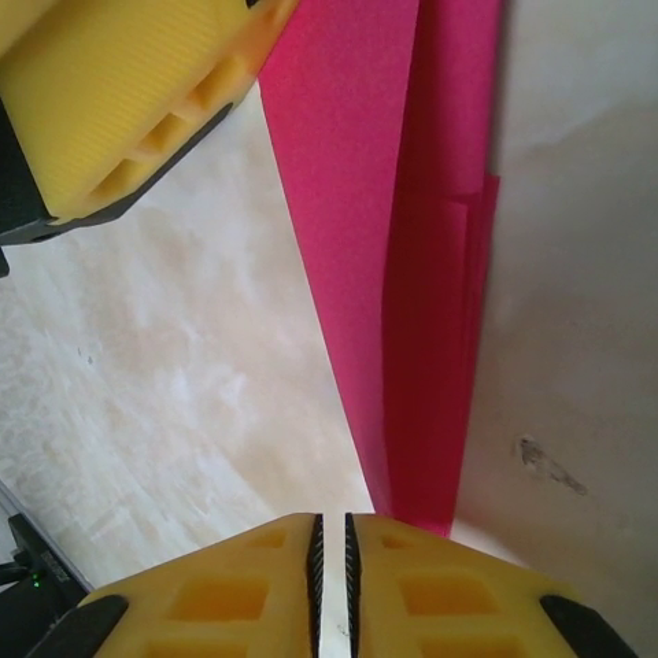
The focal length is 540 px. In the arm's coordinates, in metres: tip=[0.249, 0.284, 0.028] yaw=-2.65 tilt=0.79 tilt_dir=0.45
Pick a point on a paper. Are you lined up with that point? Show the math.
Paper: pixel (379, 95)
Spot straight below the gripper: (391, 496)
Gap right in the image ~ -0.007 m
Gap up in the image ~ 0.070 m
Image right, in the arm's axes = (cos(yaw), sin(yaw)) = (cos(-2.65), sin(-2.65)) = (-0.882, -0.472)
Image up, in the arm's axes = (-sin(yaw), cos(yaw)) = (0.472, -0.882)
Move = gap right * image right + gap up * image up = -0.007 * (-0.882, -0.472) + 0.070 * (0.472, -0.882) = (0.039, -0.058) m
New position = tip + move = (0.249, 0.284) + (0.039, -0.058) = (0.288, 0.226) m
Distance to move = sqrt(0.039**2 + (-0.058)**2) = 0.070 m
Lined up (within 0.02 m)? 0.070 >= 0.02, so no
